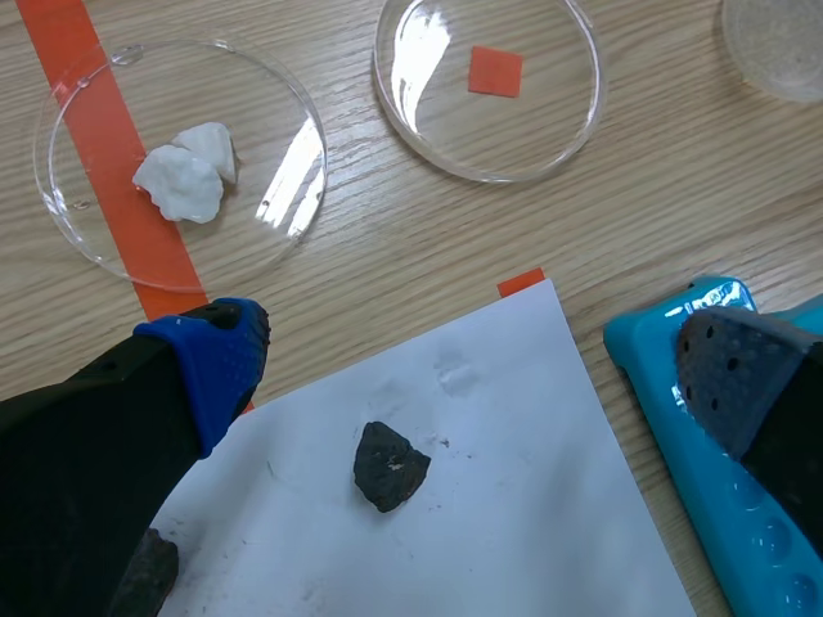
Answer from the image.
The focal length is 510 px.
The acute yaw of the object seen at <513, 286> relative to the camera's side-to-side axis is 24 deg.
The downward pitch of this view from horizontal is 78 deg.
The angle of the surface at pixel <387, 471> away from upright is 76 deg.
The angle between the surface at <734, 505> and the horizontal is 3 deg.
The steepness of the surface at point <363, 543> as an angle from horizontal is 0 deg.
